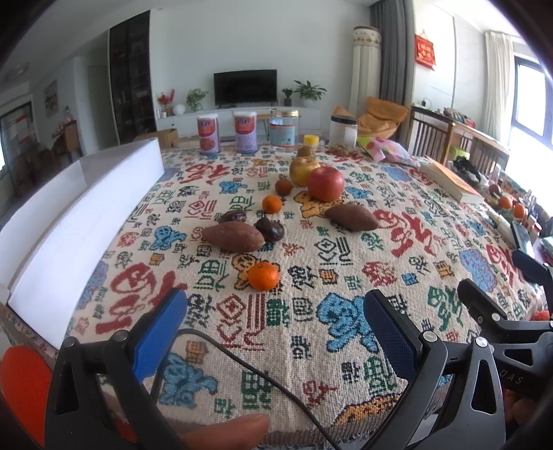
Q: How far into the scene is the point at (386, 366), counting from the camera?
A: 15.2 centimetres.
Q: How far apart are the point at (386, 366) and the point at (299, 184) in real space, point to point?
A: 35.0 centimetres.
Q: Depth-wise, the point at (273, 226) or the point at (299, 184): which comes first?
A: The point at (273, 226).
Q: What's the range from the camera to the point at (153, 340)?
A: 6.7 centimetres.
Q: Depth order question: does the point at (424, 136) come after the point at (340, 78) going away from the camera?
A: No.
